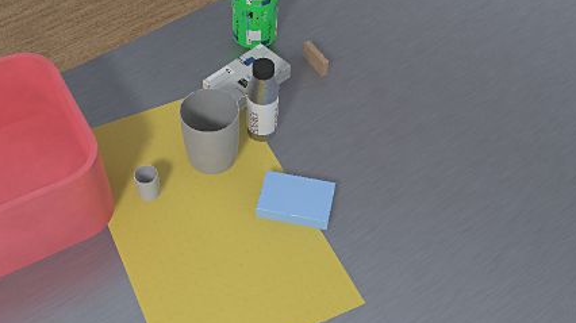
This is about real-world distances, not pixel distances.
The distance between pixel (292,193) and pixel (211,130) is 7 inches.
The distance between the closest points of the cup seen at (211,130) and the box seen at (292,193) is 2 inches.
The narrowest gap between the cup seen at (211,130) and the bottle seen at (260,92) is 1 inch.
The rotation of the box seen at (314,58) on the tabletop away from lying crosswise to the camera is 58 degrees.
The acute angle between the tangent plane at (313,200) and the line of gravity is 90 degrees.
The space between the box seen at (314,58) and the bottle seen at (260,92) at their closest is 5 inches.
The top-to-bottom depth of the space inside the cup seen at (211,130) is 4 inches.
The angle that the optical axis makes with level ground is 51 degrees.
